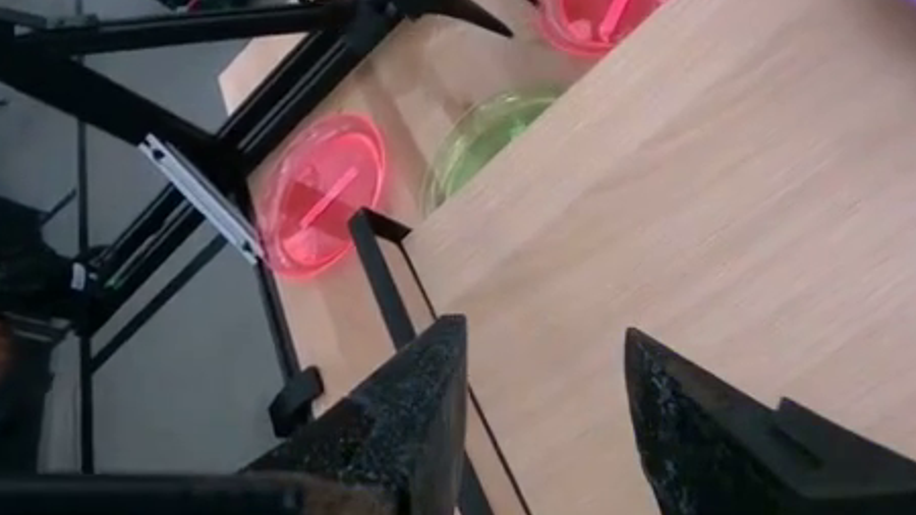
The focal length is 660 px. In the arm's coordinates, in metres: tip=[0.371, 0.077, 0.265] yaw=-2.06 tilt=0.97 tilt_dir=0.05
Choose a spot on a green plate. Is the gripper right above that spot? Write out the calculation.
Green plate: pixel (499, 119)
Going straight down, the gripper lands at: (753, 424)
Gap right in the picture ≈ -0.182 m
Gap up in the picture ≈ 0.253 m
Picture right, in the arm's axes = (cos(yaw), sin(yaw)) = (cos(-2.06), sin(-2.06)) = (-0.470, -0.883)
Picture up, in the arm's axes = (-sin(yaw), cos(yaw)) = (0.883, -0.470)
Move = gap right × picture right + gap up × picture up = -0.182 × (-0.470, -0.883) + 0.253 × (0.883, -0.470) = (0.309, 0.042) m
New position = tip + move = (0.371, 0.077) + (0.309, 0.042) = (0.680, 0.119) m
Length of the move = √(0.309² + 0.042²) = 0.312 m
Lined up (within 0.02 m)? 0.312 ≥ 0.02, so no
